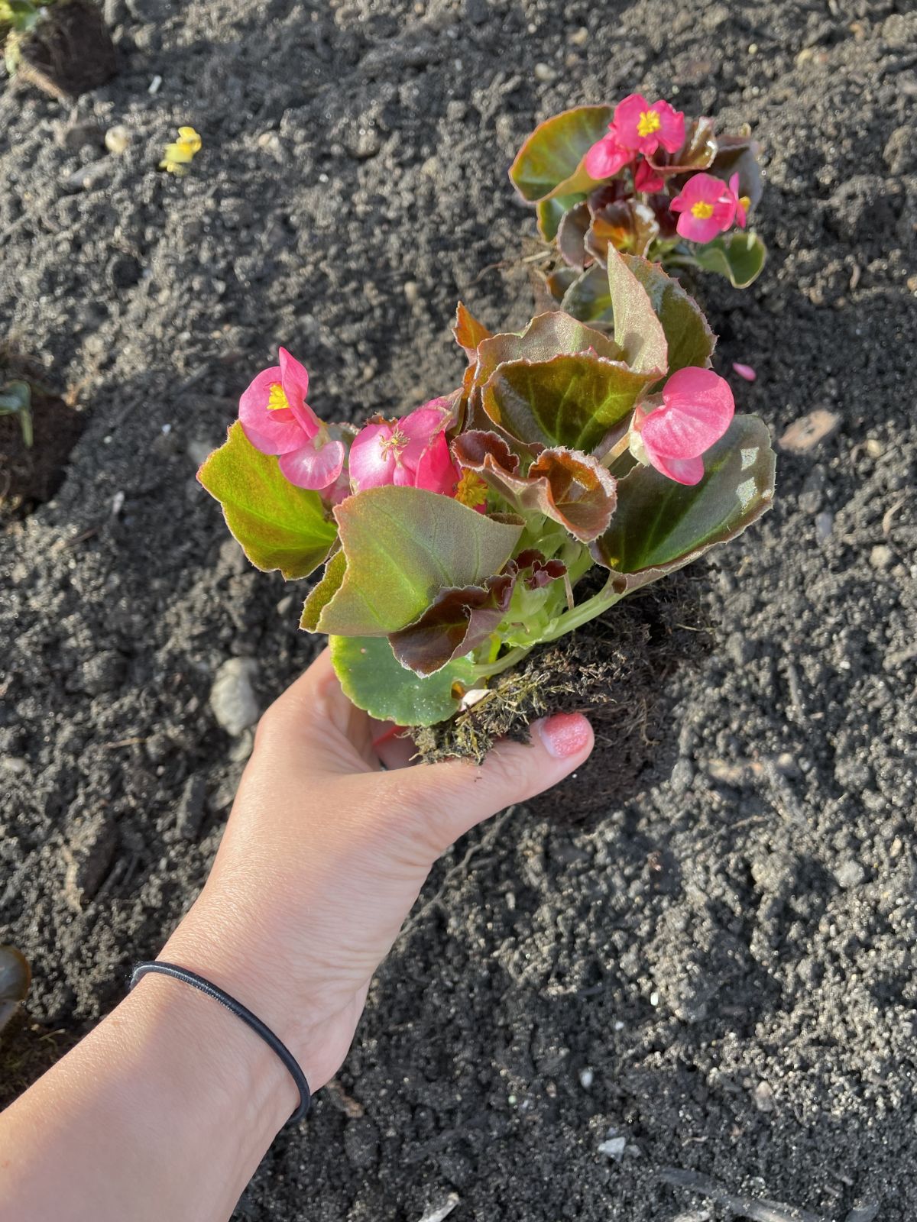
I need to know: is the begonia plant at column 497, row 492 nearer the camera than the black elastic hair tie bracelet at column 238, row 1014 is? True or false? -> true
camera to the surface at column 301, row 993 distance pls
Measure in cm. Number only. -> 42.4
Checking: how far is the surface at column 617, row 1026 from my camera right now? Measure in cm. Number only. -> 49.7
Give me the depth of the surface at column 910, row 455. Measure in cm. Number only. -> 55.6
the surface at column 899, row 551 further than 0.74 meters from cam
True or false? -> false
